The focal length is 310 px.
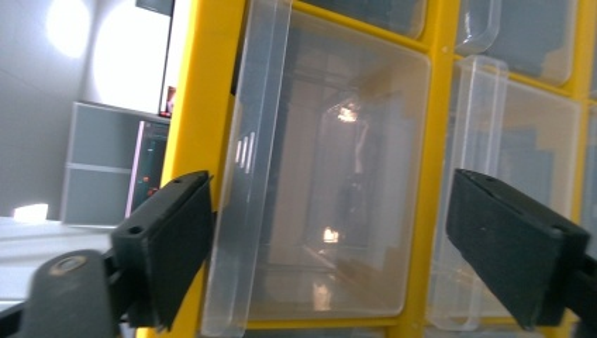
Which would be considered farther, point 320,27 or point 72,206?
point 72,206

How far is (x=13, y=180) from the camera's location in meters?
2.497

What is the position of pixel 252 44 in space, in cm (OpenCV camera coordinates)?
(-1.6, -4.3, 10.5)

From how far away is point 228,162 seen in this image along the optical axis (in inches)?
3.98

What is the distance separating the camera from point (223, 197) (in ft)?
0.304

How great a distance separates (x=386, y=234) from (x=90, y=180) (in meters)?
1.850

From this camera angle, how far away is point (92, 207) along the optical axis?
5.286 ft

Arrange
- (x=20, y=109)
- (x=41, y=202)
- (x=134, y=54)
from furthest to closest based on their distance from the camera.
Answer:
(x=134, y=54) → (x=41, y=202) → (x=20, y=109)

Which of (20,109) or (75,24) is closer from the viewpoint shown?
(20,109)

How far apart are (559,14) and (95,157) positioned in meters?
1.864

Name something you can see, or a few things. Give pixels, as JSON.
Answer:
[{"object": "clear drawer", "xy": [331, 185]}]

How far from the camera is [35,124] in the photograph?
265.8cm

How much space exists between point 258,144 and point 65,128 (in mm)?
3743

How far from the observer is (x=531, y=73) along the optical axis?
0.156 metres

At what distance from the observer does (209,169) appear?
0.102 m

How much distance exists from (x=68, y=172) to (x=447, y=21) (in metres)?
1.903

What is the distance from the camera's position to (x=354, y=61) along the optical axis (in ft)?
0.421

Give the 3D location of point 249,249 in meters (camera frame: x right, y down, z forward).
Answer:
(-0.016, 0.027, 0.101)
